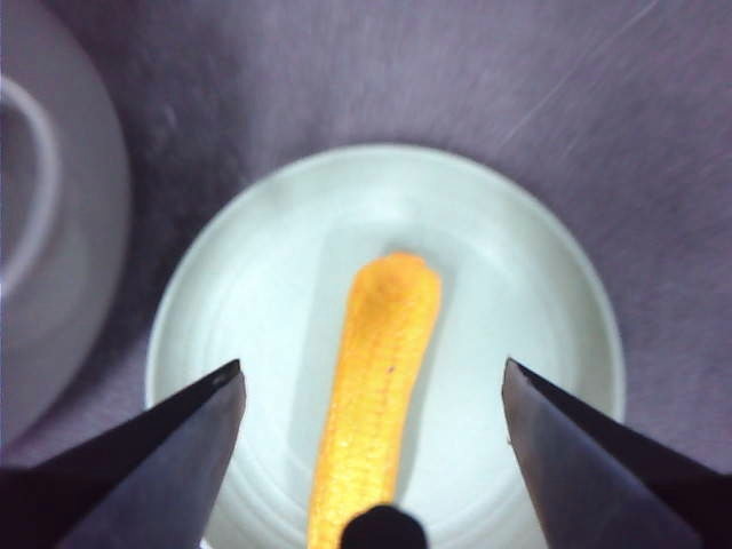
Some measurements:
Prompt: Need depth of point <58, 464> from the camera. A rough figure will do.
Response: Approximately 8 cm

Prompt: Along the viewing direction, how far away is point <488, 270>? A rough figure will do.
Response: Approximately 24 cm

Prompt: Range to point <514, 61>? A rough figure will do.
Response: Approximately 27 cm

